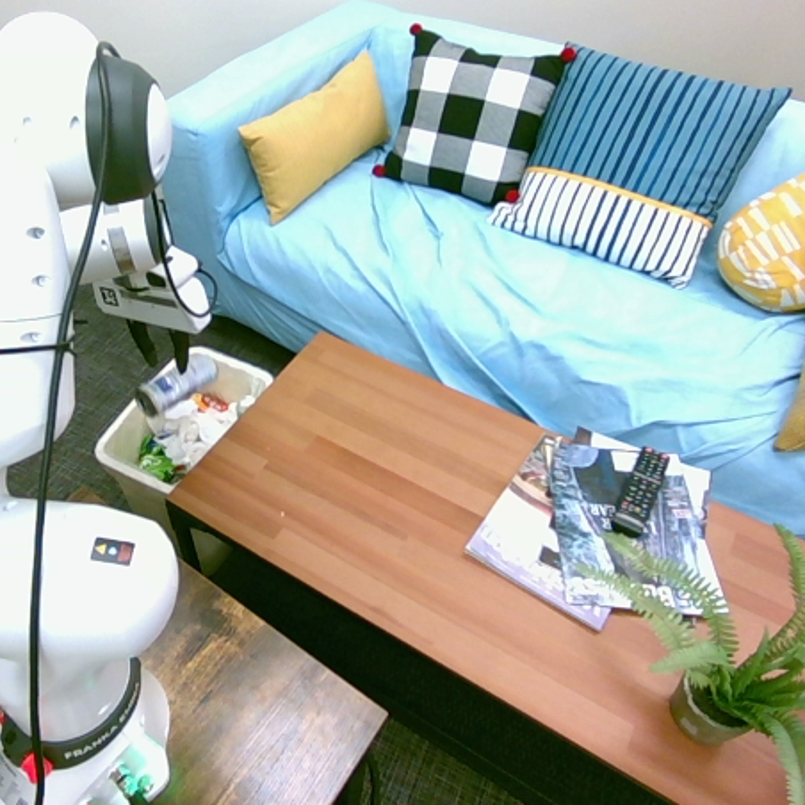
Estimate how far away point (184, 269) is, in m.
1.003
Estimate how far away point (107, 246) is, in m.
0.876
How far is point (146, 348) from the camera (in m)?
1.135
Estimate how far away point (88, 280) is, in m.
0.899
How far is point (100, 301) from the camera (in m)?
1.111
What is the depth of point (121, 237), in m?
0.876
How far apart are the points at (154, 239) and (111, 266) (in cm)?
6.3
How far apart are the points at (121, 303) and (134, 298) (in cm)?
3.1
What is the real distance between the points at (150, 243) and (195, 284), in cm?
14.5
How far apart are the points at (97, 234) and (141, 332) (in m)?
0.266
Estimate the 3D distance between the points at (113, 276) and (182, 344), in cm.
22.2
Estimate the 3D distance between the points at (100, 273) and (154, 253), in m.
0.071
